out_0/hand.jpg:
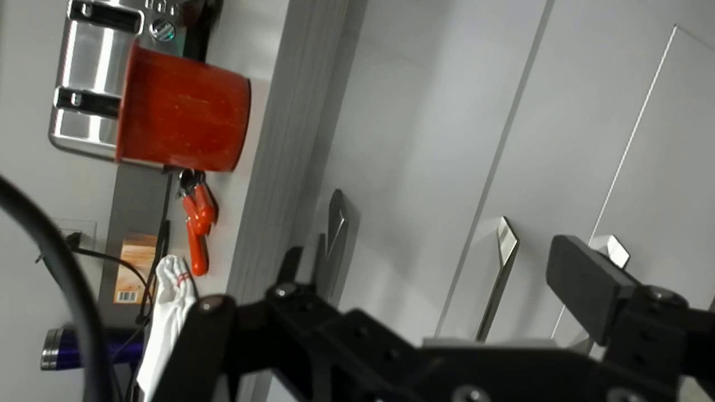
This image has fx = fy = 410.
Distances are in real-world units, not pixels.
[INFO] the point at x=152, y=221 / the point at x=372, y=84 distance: 0.728 m
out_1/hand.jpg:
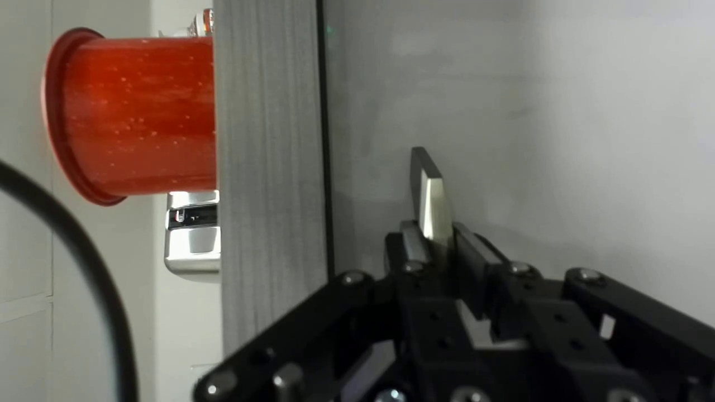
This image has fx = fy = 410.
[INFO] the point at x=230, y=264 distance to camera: 0.143 m
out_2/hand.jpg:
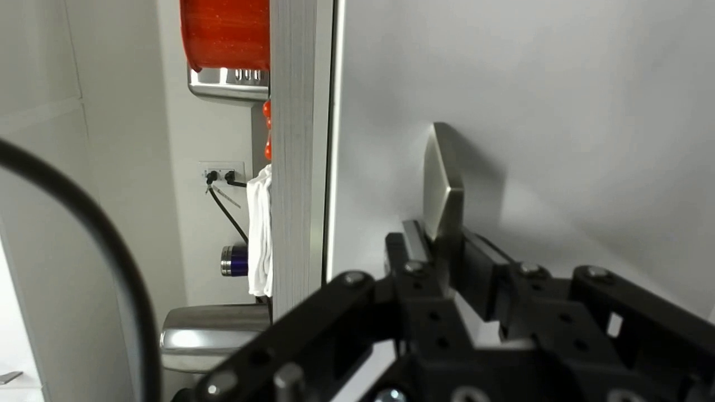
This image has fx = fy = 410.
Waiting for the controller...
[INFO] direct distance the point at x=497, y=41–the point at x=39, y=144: 0.870 m
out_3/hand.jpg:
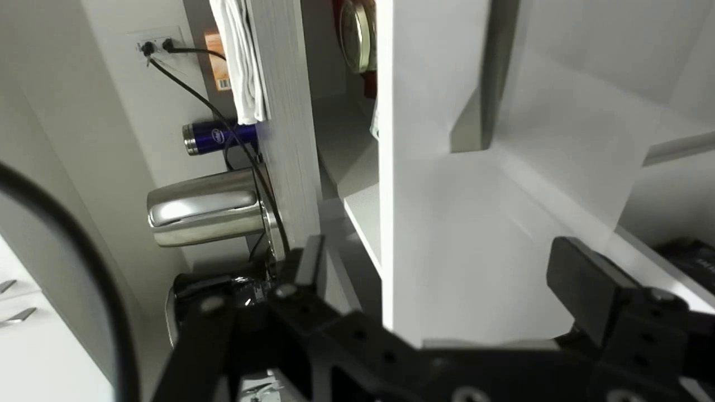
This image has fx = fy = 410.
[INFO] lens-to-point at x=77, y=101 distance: 0.922 m
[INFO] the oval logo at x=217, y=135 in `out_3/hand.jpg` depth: 1.065 m
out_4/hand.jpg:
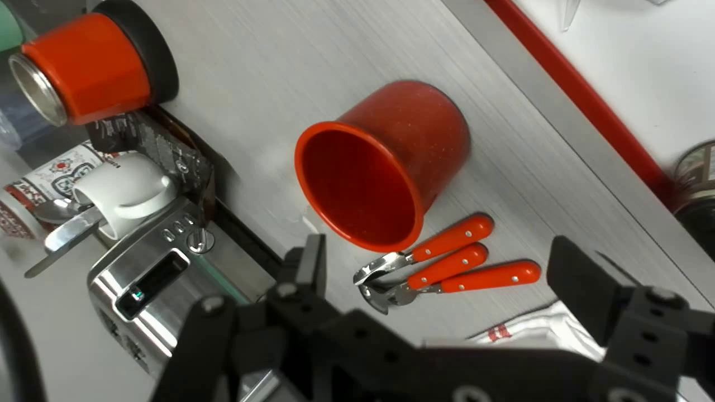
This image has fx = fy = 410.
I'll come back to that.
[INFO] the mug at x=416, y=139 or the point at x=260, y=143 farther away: the point at x=260, y=143
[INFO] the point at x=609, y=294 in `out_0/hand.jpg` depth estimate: 0.126 m
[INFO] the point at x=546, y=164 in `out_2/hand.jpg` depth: 0.166 m
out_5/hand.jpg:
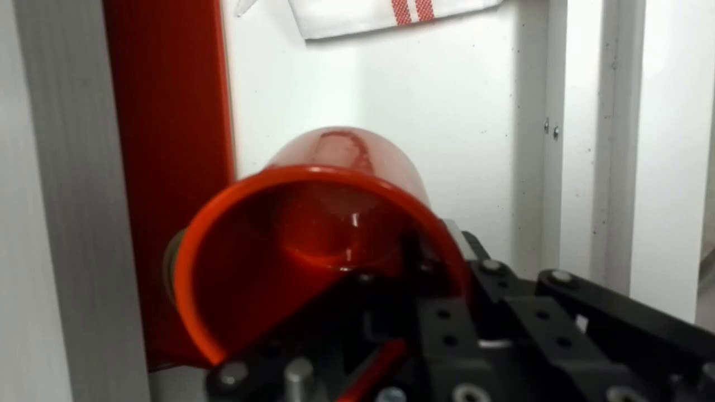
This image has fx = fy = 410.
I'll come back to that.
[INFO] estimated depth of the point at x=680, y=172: 0.148 m
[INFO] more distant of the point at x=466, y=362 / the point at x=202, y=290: the point at x=202, y=290
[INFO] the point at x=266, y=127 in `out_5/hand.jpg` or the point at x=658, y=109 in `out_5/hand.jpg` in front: the point at x=658, y=109 in `out_5/hand.jpg`
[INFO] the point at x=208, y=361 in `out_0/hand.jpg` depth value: 0.088 m
